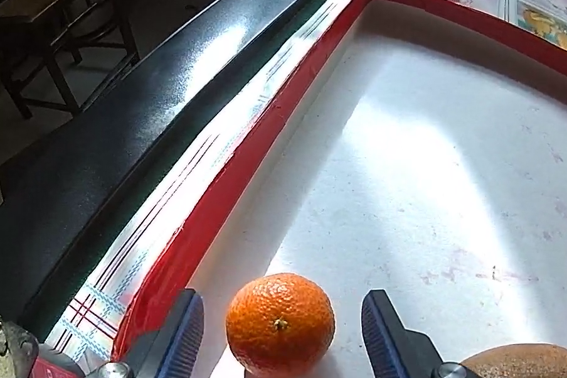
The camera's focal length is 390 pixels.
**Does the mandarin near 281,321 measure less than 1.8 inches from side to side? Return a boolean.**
True

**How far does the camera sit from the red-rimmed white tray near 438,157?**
Roughly 7.5 inches.

